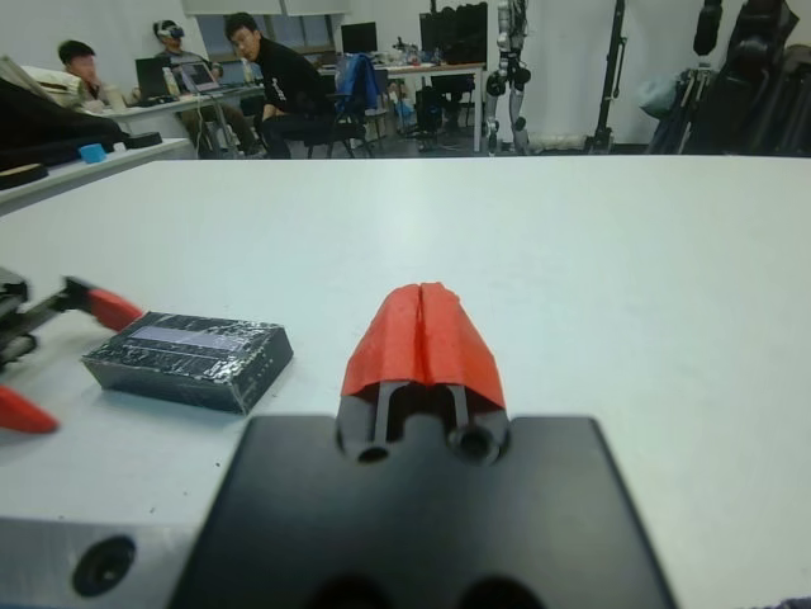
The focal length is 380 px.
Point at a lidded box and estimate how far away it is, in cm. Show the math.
Location: (190, 357)
Opposite edges: (92, 350), (280, 372)
Size in the image = sqrt((280 - 92)^2 + (372 - 350)^2) = 189 px
True size ≈ 12.2 cm
Depth = focal length * true size / size in the image = 380 * 12.2 / 189 = 24.5 cm
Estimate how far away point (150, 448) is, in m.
0.202
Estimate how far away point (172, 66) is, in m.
2.881
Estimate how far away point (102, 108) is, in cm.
239.5
